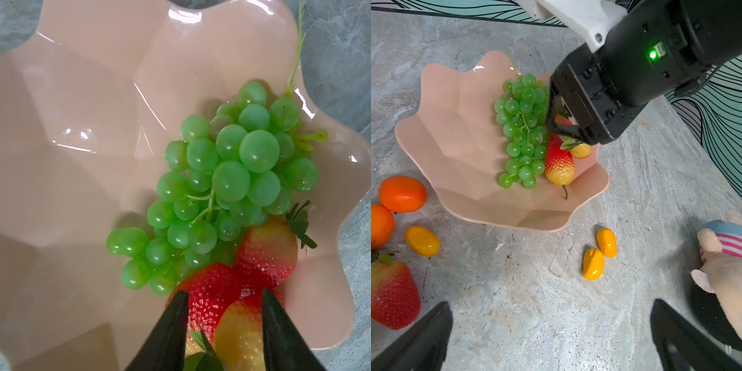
The camera is separated from the pink bowl near [46, 144] by 15cm.
Looking through the camera, the strawberry near [207, 305] is about 12cm away.
The distance between the camera and the point at [153, 265] comes out to 15cm.
The distance between the lens and the grapes near [223, 179] is 10cm.
The camera sees the point at [236, 136] at a depth of 10cm.
The point at [140, 295] sits 17cm from the camera.
The depth of the point at [353, 182] is 11cm.
